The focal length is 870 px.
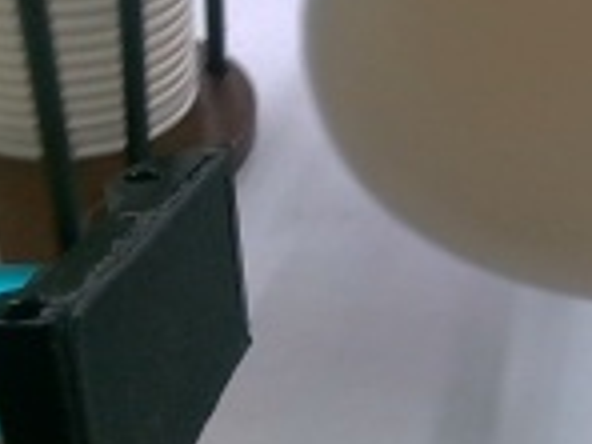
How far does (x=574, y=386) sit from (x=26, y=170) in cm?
16.1

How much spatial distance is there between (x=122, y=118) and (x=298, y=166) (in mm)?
59

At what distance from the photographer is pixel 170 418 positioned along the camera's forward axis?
89 millimetres

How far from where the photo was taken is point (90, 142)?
26.1cm

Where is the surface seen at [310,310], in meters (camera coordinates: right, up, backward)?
(0.005, -0.024, -0.240)

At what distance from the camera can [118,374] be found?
0.259 ft

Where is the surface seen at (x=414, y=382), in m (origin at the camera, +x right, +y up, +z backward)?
(0.030, -0.040, -0.220)

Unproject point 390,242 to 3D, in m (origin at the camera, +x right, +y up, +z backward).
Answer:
(0.029, -0.006, -0.262)

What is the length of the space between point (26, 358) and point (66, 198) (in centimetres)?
14.8

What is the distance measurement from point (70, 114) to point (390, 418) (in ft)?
0.396

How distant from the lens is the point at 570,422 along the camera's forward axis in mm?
210

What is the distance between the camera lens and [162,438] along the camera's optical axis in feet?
0.287

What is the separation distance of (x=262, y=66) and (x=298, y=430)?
0.172m

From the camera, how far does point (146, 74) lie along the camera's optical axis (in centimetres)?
24.4

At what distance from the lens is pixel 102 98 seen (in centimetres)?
25.4

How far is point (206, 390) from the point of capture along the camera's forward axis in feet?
0.320

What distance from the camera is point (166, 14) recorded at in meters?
0.253
